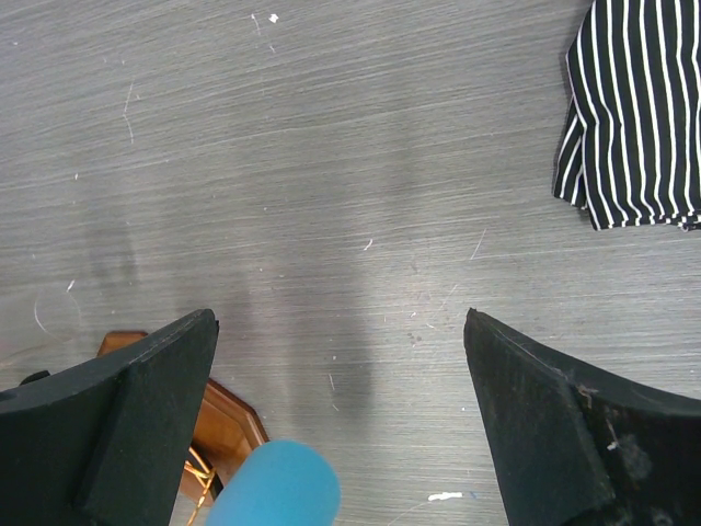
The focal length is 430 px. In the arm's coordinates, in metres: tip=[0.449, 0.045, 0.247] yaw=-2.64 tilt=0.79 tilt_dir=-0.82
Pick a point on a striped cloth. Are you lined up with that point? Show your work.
Striped cloth: pixel (629, 169)
Going straight down, the gripper lands at: (407, 257)
Error right in the image ~ 0.158 m
Error up in the image ~ 0.068 m
Image right, in the arm's axes = (cos(yaw), sin(yaw)) = (cos(-2.64), sin(-2.64)) = (-0.877, -0.481)
Image up, in the arm's axes = (-sin(yaw), cos(yaw)) = (0.481, -0.877)
Move = error right * image right + error up * image up = 0.158 * (-0.877, -0.481) + 0.068 * (0.481, -0.877) = (-0.106, -0.136) m
Goal = tip + move = (0.449, 0.045) + (-0.106, -0.136) = (0.343, -0.091) m
Distance to move = sqrt((-0.106)**2 + (-0.136)**2) = 0.172 m
Lined up (within 0.02 m)? 0.172 >= 0.02, so no
